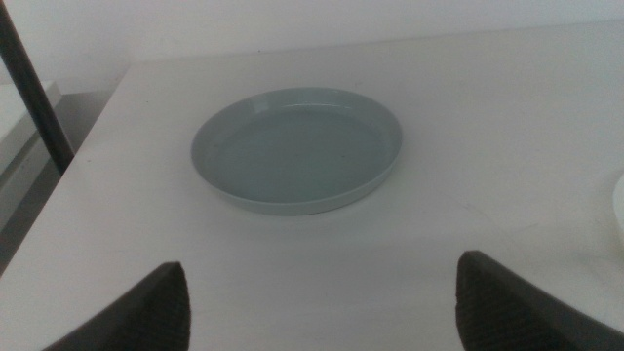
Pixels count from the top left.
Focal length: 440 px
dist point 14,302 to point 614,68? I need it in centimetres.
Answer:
About 61.3 centimetres apart.
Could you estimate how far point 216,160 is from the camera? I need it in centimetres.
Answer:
40.1 centimetres.
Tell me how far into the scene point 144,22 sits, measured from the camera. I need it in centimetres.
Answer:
About 57.6 centimetres from the camera.
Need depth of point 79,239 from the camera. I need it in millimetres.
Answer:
330 millimetres from the camera.
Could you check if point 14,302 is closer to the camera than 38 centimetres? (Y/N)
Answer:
Y
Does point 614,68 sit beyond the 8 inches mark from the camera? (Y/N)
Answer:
Y
